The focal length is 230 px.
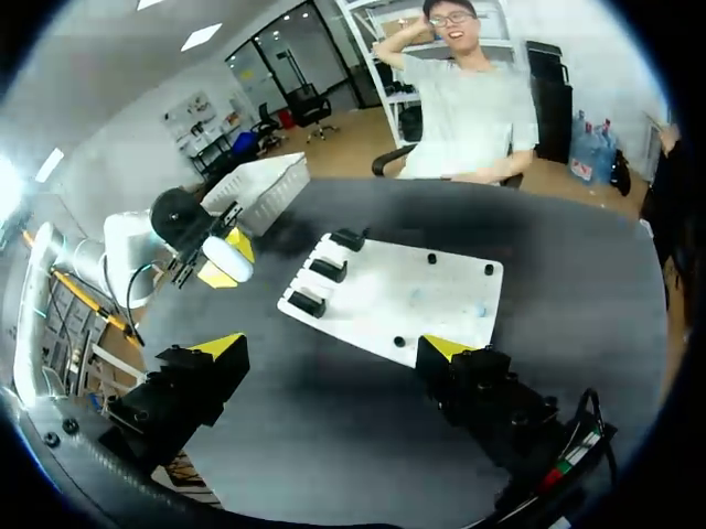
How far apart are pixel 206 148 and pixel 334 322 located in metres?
4.51

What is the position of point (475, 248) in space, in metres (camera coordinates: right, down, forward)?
(0.191, -0.012, 0.290)

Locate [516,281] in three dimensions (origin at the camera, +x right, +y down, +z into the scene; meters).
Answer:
(0.224, 0.031, 0.234)

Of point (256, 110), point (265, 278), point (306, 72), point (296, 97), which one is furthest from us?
point (256, 110)

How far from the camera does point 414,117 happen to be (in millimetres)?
1648

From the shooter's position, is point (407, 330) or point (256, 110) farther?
point (256, 110)

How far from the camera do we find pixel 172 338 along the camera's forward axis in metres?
0.41

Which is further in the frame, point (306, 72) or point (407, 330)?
point (306, 72)

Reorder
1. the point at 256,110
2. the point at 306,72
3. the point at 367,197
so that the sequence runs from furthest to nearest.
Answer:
1. the point at 256,110
2. the point at 306,72
3. the point at 367,197

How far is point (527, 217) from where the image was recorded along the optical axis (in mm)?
278

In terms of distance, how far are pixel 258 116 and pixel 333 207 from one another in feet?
17.11

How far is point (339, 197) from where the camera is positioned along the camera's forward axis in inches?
19.42

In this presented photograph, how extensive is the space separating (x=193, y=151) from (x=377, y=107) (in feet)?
10.82

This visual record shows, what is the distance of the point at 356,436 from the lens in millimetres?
199

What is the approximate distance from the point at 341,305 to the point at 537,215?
1.134 feet

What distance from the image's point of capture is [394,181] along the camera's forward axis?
46.1 cm

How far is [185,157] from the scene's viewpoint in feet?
10.91

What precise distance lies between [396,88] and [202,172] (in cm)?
361.7

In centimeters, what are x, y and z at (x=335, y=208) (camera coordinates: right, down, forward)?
(-0.9, -9.9, 47.2)

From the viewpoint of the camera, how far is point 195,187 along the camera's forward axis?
3658mm

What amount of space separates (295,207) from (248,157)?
3.84m

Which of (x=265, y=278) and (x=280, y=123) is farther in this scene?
(x=280, y=123)

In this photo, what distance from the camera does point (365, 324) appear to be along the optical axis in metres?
0.28
